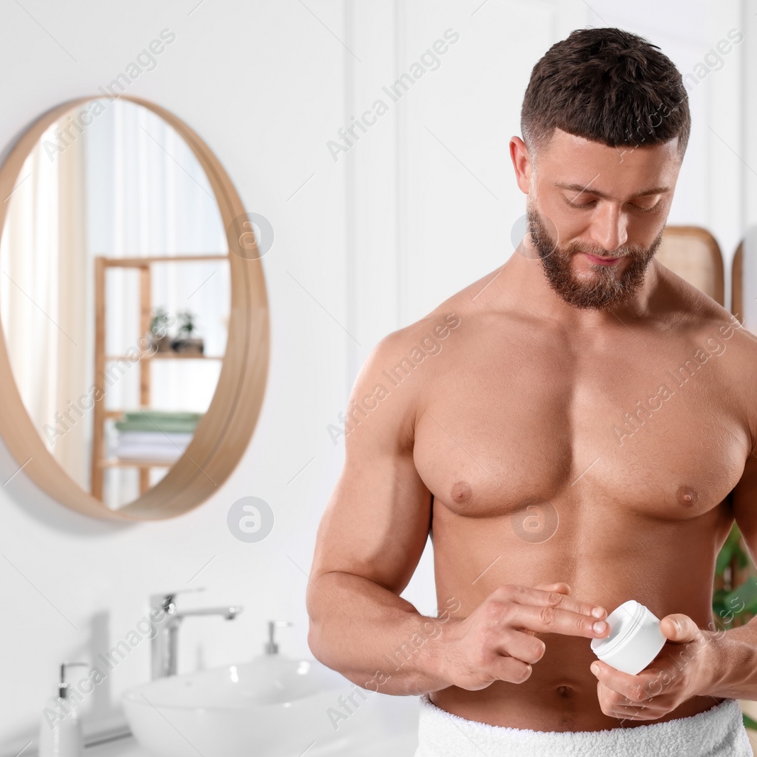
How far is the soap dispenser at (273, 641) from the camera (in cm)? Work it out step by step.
Endpoints: (278, 620), (274, 655)
Real size ≈ 7.0 cm
Size in the image = √((278 - 274)² + (655 - 620)²) = 35 px
Focal length ≈ 1000 px
Depth = focal length · real size / size in the image = 1000 · 7.0 / 35 = 200.0 cm
